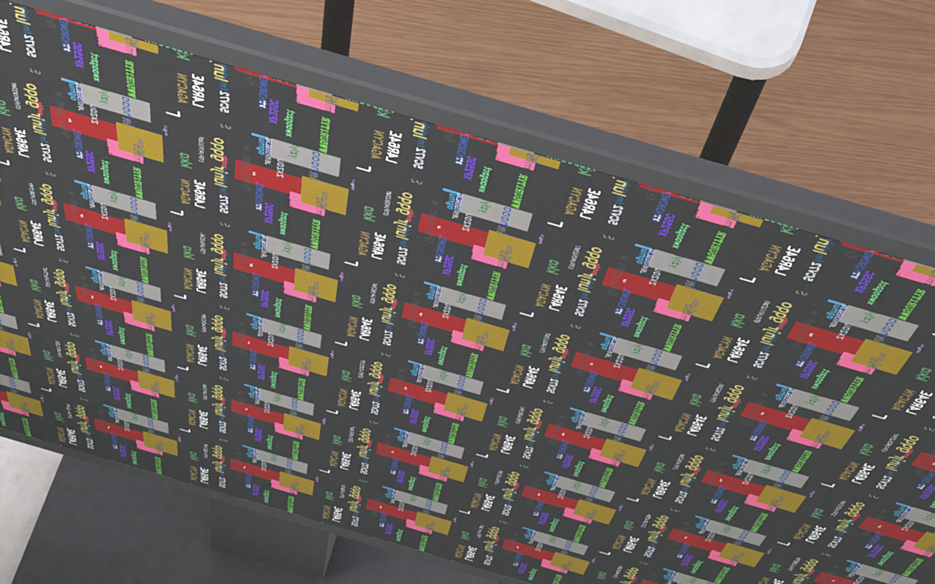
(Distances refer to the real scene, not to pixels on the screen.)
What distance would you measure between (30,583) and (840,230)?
0.499m

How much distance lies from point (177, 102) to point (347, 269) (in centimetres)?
8.8

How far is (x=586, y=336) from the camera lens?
606 mm

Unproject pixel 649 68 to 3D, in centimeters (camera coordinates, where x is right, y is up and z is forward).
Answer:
(20.6, 25.5, 216.8)

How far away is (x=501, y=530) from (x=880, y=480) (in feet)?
0.586

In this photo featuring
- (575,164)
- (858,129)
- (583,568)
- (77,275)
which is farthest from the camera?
(858,129)

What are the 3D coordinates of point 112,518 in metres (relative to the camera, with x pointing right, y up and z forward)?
(-0.168, -0.107, 0.903)

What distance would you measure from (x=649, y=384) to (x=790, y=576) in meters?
0.145

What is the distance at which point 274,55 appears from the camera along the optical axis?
0.519m

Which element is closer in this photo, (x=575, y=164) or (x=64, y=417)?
(x=575, y=164)

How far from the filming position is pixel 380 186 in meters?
0.560

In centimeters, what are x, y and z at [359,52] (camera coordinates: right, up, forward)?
(-12.1, 26.8, 213.3)

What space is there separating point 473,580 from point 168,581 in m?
0.144

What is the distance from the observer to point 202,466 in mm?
788

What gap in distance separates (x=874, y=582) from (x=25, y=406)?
34.6cm

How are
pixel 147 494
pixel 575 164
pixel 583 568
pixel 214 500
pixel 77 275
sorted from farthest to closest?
pixel 147 494
pixel 214 500
pixel 583 568
pixel 77 275
pixel 575 164

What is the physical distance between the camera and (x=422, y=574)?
908 mm

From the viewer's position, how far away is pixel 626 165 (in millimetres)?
518

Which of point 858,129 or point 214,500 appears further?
point 858,129

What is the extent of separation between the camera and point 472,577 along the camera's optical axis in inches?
35.83

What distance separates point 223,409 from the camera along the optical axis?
0.731 metres

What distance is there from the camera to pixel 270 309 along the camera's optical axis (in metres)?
0.647
